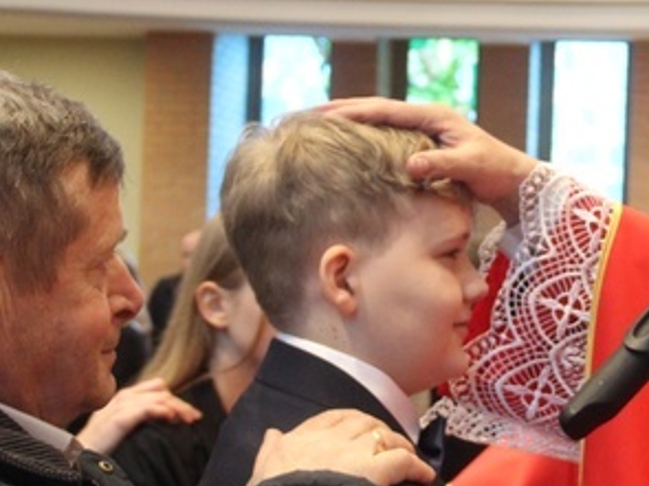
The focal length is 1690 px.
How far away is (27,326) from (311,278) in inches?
19.0

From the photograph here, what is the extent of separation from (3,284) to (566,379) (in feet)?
3.01

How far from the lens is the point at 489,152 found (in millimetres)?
2168

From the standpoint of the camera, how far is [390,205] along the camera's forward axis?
2.07 m

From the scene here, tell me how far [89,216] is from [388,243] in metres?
0.49

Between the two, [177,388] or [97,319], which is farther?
[177,388]

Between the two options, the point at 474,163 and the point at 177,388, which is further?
the point at 177,388

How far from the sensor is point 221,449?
200 cm

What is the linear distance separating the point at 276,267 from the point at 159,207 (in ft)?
43.4

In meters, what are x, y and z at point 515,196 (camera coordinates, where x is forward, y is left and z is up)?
(2.28, -0.26, 0.06)

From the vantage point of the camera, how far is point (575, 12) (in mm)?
12692

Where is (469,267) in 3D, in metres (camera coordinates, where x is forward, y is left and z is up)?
(2.18, -0.19, -0.03)

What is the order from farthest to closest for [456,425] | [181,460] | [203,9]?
[203,9] > [181,460] > [456,425]

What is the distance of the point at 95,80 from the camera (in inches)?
625

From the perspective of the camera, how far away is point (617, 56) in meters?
15.0

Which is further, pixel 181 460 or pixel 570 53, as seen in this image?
pixel 570 53

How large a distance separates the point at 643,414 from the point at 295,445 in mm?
698

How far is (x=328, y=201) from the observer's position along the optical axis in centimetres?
205

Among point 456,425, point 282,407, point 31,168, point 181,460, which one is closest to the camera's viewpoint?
point 31,168

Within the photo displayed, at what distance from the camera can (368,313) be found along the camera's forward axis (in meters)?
2.03

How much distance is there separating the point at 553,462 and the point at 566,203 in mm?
467

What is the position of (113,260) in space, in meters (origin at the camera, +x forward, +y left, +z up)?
(1.74, 0.21, -0.02)

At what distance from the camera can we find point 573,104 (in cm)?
1519
